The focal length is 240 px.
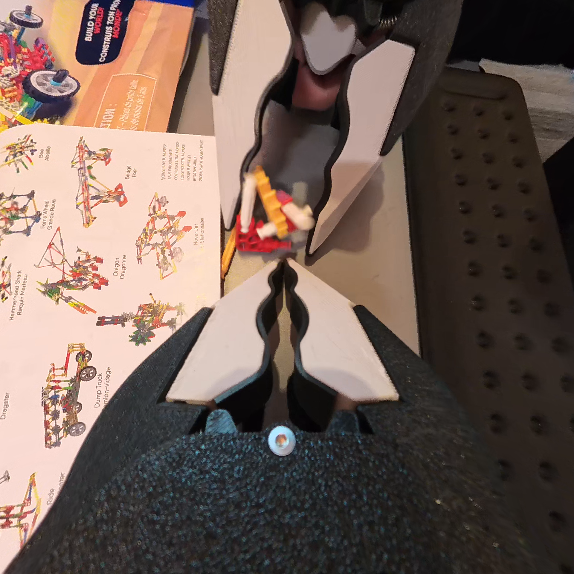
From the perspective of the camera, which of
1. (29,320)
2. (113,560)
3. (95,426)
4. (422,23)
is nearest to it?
(113,560)

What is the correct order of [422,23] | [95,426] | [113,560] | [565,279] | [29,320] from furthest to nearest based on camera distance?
[565,279], [29,320], [422,23], [95,426], [113,560]

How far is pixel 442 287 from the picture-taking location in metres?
0.152

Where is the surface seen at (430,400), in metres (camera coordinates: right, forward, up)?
(0.037, 0.063, -0.030)

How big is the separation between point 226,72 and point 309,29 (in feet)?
0.157

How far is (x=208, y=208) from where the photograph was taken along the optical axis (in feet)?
0.505

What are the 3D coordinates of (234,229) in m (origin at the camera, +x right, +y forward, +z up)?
(-0.033, 0.153, 0.037)

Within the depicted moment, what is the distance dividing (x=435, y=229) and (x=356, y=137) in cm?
8.7

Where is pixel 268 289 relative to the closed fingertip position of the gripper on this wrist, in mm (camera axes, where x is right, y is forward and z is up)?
(-8, -46, -17)

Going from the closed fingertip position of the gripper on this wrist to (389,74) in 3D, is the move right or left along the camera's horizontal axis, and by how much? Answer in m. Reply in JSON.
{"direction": "right", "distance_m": 0.045}

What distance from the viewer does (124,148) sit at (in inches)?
6.06

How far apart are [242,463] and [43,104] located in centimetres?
26.1

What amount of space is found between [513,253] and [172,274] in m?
0.217

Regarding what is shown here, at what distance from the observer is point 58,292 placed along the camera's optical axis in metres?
0.131

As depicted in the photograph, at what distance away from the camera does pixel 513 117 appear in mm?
188

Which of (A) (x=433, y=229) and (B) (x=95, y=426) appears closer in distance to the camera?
(B) (x=95, y=426)

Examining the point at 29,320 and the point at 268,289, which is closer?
the point at 268,289

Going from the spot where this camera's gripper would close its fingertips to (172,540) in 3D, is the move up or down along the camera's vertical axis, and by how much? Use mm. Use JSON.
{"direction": "down", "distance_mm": 57}

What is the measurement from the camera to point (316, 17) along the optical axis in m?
0.112

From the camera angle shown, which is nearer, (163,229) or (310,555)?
(310,555)

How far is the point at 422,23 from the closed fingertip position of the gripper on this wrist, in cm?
12.0

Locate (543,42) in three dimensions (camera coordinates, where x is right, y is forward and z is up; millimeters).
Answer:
(218, 205, 208)

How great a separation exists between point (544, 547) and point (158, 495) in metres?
0.190

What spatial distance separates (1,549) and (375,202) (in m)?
0.275

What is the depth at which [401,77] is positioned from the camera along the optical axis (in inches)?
4.18

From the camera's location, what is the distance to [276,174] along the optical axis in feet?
0.589

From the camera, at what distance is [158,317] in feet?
0.441
